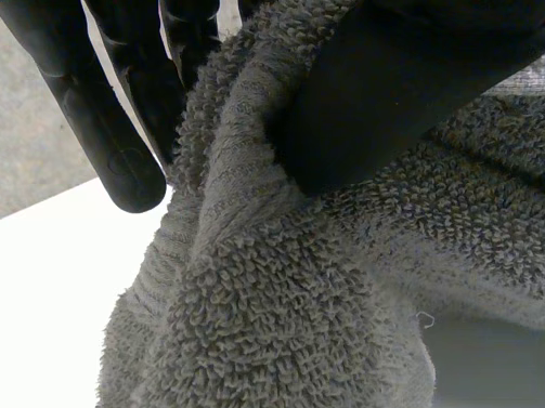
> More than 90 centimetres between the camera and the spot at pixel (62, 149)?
No
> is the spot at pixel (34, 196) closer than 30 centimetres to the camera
No
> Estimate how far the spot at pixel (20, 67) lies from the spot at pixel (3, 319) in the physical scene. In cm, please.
Roughly 41.1 centimetres in a straight line.
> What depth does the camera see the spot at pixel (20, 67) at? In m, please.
0.618 metres.
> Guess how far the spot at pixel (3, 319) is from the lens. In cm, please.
Looks like 38.6 centimetres.
